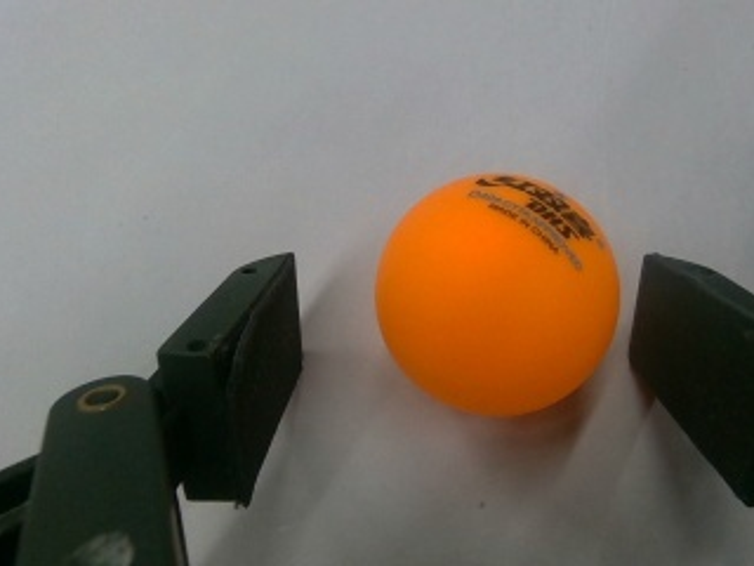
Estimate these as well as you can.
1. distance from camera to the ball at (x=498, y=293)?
Its depth is about 6.9cm.
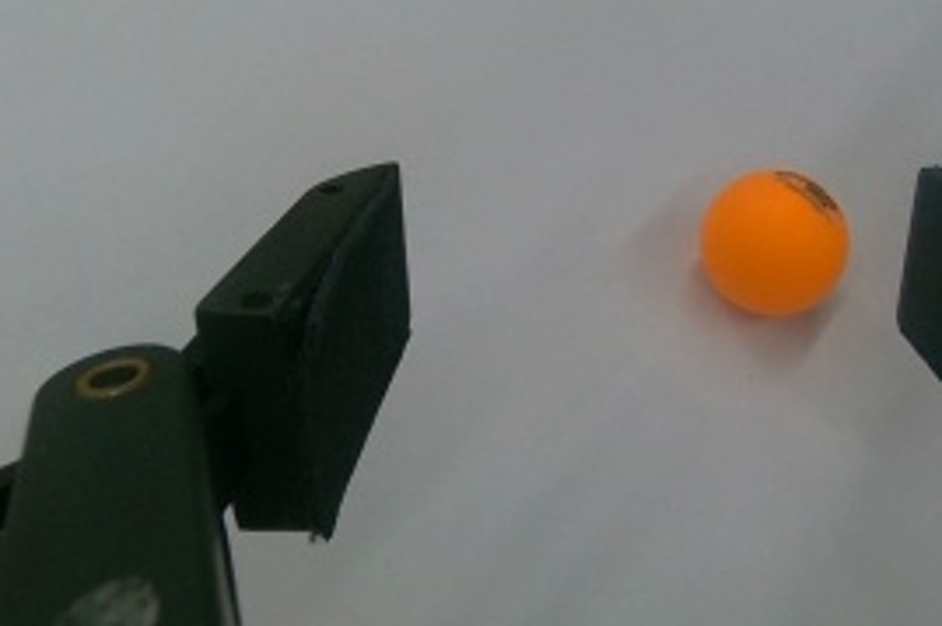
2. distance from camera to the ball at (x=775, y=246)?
Its depth is about 19.4cm.
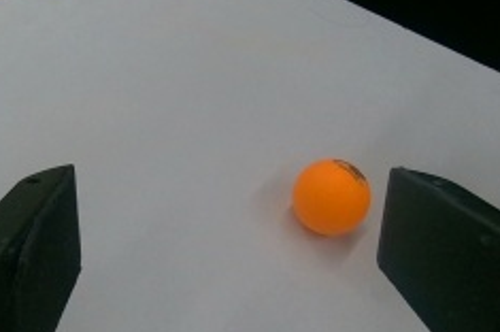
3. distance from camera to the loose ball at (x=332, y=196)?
Its depth is about 22.9cm.
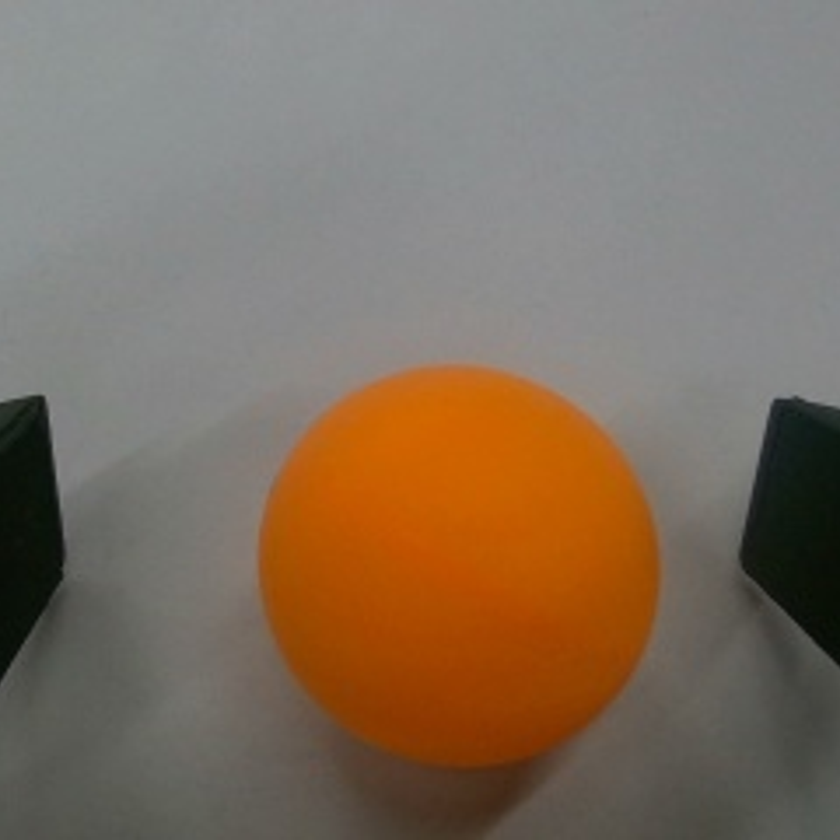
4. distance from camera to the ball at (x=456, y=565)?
Its depth is about 6.7cm.
